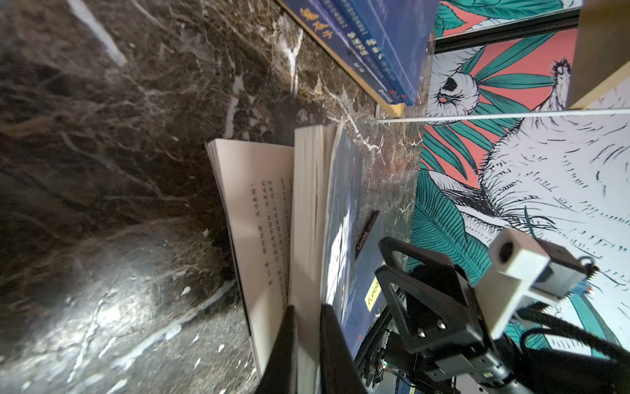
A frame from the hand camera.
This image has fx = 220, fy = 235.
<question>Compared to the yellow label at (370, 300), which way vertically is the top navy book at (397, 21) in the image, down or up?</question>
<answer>Up</answer>
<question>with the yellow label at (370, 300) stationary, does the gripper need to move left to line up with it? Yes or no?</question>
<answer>No</answer>
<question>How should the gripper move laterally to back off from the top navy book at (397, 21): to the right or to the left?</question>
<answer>Left</answer>
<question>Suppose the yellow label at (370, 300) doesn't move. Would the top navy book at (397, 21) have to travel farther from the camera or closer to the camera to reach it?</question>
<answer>Farther</answer>
